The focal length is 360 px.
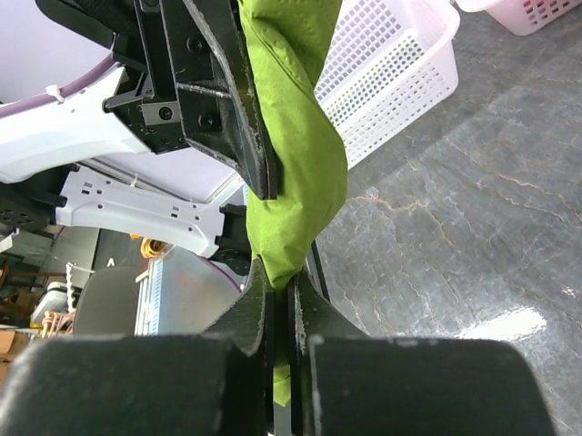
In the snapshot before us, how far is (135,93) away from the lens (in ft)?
0.842

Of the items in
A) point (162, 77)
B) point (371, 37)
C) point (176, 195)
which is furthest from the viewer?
point (176, 195)

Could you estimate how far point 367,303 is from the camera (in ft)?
1.505

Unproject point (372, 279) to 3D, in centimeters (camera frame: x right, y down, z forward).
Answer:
(10.9, 8.0, 46.8)

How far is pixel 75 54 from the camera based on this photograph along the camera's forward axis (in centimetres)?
60.4

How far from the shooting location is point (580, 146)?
0.351 meters

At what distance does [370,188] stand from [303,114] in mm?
453

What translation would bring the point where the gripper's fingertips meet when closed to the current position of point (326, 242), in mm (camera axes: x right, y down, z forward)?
(59, 17, 404)

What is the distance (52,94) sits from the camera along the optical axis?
29.8 centimetres

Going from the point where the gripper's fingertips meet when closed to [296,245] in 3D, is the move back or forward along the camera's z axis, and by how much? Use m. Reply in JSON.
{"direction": "back", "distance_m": 0.042}

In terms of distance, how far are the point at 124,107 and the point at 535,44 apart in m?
0.466

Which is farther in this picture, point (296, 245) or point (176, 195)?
point (176, 195)

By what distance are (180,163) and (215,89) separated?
0.710m

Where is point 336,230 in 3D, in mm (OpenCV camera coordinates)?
(73, 18, 547)

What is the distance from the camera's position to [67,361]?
0.033m

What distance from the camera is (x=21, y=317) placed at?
4.085 metres

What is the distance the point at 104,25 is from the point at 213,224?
0.293 meters

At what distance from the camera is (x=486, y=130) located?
429 millimetres

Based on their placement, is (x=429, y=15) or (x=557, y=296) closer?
(x=557, y=296)

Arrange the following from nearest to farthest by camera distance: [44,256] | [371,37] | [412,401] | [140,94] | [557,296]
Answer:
[412,401] → [140,94] → [557,296] → [371,37] → [44,256]

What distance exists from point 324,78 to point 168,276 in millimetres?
603

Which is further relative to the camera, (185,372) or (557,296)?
(557,296)

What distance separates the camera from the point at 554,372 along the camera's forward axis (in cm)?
30.2

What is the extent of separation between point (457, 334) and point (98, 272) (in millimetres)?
1388

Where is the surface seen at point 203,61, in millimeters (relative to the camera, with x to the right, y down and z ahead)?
(-35, -64, 144)

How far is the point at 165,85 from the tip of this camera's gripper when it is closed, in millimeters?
99

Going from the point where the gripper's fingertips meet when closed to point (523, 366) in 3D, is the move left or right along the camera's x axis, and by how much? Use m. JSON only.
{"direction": "right", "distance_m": 0.024}
